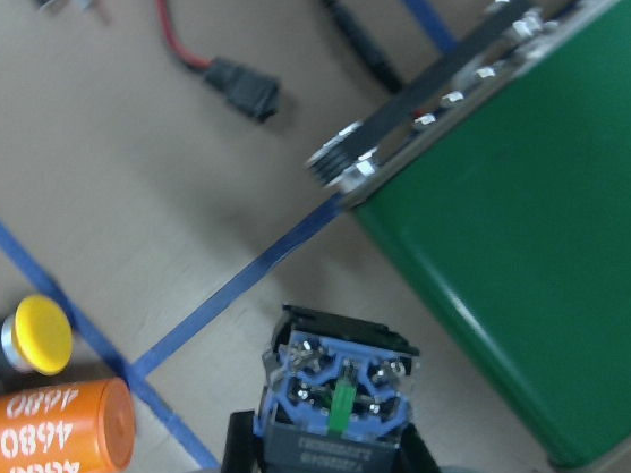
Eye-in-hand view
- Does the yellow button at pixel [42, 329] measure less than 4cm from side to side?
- yep
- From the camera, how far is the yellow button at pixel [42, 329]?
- 25.8cm
